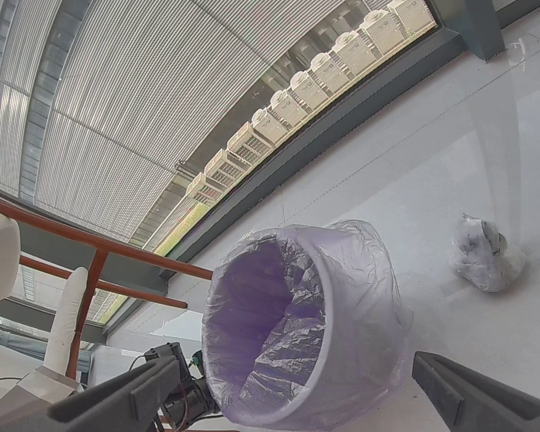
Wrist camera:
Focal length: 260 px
How far is point <254, 101> from me, looking through this camera (cm)? Number only.
63.3
distance camera point <457, 397>
I need it in cm. Number only.
5.2
how far is it point <254, 101> to point <260, 157>
I need it in cm. Number only.
17.8
From where the camera stands, is point <260, 157> or point <244, 70> closer?
point <244, 70>
I'd like the distance from the camera to point <412, 100>. I need it in cm. Number only.
49.3
Estimate the distance between the camera and point <345, 58>. I need it in cm. Number only.
53.9
How distant is point <345, 58> from point <244, 70> (cm)? Number only.
23.8
